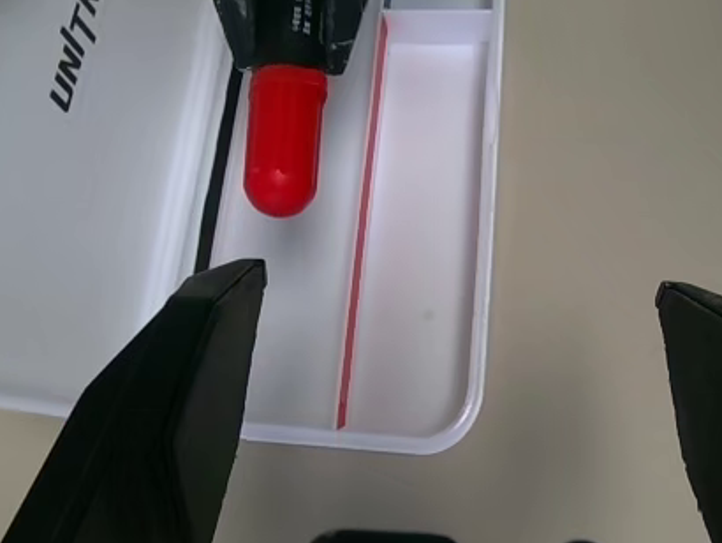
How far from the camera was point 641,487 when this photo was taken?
179mm

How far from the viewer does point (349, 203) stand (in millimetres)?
214

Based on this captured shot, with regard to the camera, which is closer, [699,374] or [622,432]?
[699,374]

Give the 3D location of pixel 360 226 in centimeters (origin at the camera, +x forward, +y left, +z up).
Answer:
(21.1, 0.0, 1.4)

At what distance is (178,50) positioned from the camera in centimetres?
21.5

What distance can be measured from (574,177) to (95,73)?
0.14 meters

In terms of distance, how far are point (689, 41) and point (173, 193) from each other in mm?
168

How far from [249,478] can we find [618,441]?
0.10m

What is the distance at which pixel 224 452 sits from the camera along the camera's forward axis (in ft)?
0.34

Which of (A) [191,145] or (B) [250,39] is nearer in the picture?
(B) [250,39]

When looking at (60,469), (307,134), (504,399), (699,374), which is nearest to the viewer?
(60,469)

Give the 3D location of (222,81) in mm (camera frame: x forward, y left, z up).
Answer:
(226, 44, 61)

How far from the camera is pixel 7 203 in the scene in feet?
0.53

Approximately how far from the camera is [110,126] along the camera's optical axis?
0.19 metres

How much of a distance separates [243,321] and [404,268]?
98 millimetres

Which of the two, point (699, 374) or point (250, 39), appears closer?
point (699, 374)

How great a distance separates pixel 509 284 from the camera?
202 millimetres

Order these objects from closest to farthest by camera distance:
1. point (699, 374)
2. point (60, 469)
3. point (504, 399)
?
point (60, 469) → point (699, 374) → point (504, 399)

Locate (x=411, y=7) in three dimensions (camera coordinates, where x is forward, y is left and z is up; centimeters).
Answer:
(23.3, -1.7, 8.9)

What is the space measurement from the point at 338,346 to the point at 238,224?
0.05 m

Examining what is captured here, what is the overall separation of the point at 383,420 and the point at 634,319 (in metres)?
0.08

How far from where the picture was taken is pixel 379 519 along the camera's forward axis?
0.617 ft

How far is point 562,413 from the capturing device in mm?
189
